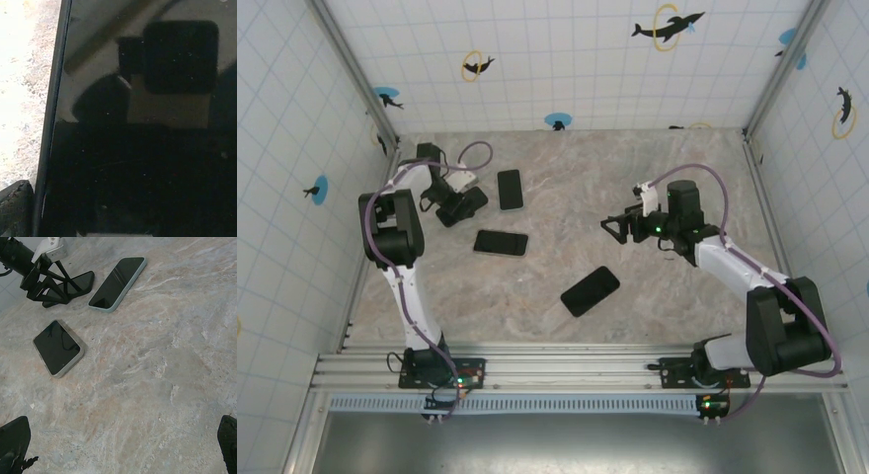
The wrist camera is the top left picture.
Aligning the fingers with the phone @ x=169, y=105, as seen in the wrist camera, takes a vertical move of 3.2 cm up.
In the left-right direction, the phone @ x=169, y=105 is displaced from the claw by 0.3 cm right.
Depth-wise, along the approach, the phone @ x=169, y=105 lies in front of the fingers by 0.6 cm.
